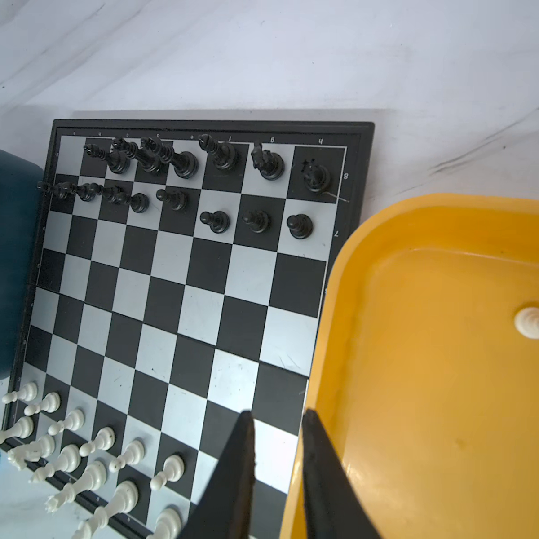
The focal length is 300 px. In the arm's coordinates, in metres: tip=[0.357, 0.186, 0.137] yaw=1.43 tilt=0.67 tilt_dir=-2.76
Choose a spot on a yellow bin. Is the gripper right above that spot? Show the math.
Yellow bin: pixel (494, 433)
Going straight down, the gripper lands at: (315, 376)
Error right in the image ≈ 0.088 m
Error up in the image ≈ -0.036 m
Image right, in the arm's axes = (cos(yaw), sin(yaw)) = (cos(1.43), sin(1.43)) = (0.140, 0.990)
Image up, in the arm's axes = (-sin(yaw), cos(yaw)) = (-0.990, 0.140)
Move = error right × image right + error up × image up = 0.088 × (0.140, 0.990) + (-0.036) × (-0.990, 0.140) = (0.048, 0.082) m
Target = tip + move = (0.357, 0.186) + (0.048, 0.082) = (0.405, 0.268) m
Distance to move = √(0.048² + 0.082²) = 0.095 m
Lined up (within 0.02 m)? 0.095 ≥ 0.02, so no
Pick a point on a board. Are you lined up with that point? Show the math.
Board: pixel (170, 320)
Going straight down, the gripper lands at: (315, 376)
Error right in the image ≈ -0.127 m
Error up in the image ≈ 0.017 m
Image right, in the arm's axes = (cos(yaw), sin(yaw)) = (cos(1.43), sin(1.43)) = (0.140, 0.990)
Image up, in the arm's axes = (-sin(yaw), cos(yaw)) = (-0.990, 0.140)
Move = error right × image right + error up × image up = -0.127 × (0.140, 0.990) + 0.017 × (-0.990, 0.140) = (-0.035, -0.123) m
Target = tip + move = (0.357, 0.186) + (-0.035, -0.123) = (0.322, 0.063) m
Distance to move = √((-0.035)² + (-0.123)²) = 0.128 m
Lined up (within 0.02 m)? 0.128 ≥ 0.02, so no
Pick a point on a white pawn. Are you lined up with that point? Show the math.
White pawn: pixel (174, 465)
Going straight down, the gripper lands at: (315, 376)
Error right in the image ≈ -0.117 m
Error up in the image ≈ -0.079 m
Image right, in the arm's axes = (cos(yaw), sin(yaw)) = (cos(1.43), sin(1.43)) = (0.140, 0.990)
Image up, in the arm's axes = (-sin(yaw), cos(yaw)) = (-0.990, 0.140)
Move = error right × image right + error up × image up = -0.117 × (0.140, 0.990) + (-0.079) × (-0.990, 0.140) = (0.062, -0.127) m
Target = tip + move = (0.357, 0.186) + (0.062, -0.127) = (0.419, 0.059) m
Distance to move = √(0.062² + (-0.127)²) = 0.141 m
Lined up (within 0.02 m)? 0.141 ≥ 0.02, so no
